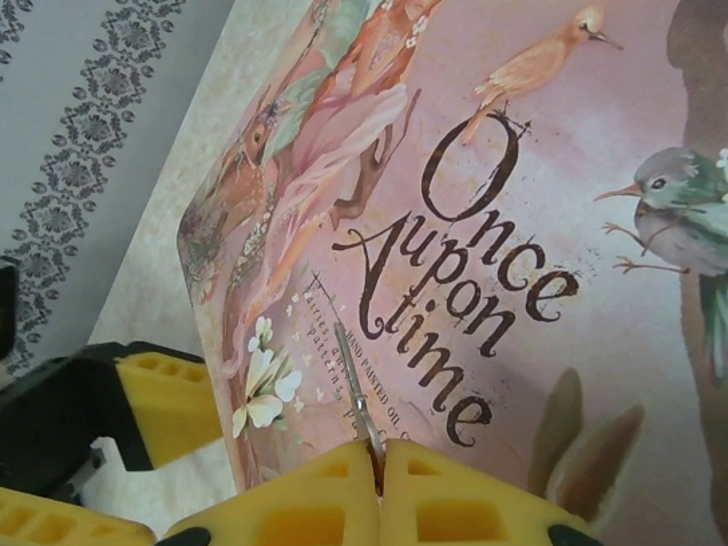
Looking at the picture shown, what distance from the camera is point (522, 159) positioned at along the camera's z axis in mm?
109

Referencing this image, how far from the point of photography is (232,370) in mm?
172

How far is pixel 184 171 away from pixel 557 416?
20.66 inches

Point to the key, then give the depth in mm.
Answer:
(356, 395), 125 mm

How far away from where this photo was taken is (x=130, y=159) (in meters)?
0.655

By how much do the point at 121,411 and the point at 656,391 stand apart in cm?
24.0

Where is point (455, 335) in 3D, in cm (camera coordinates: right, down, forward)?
(1.9, 1.3, 10.8)

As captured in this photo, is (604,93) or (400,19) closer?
(604,93)

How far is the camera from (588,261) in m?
0.090

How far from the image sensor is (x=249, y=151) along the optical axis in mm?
212

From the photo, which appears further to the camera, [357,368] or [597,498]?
[357,368]

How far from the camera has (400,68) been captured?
5.93 inches

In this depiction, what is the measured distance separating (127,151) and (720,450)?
2.283 feet

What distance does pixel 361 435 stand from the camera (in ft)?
0.385

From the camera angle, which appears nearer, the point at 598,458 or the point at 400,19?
the point at 598,458

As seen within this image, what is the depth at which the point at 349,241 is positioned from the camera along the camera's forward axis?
0.477 feet

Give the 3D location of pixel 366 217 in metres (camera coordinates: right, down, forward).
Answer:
(0.001, -0.015, 0.143)

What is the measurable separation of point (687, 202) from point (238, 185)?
167 mm
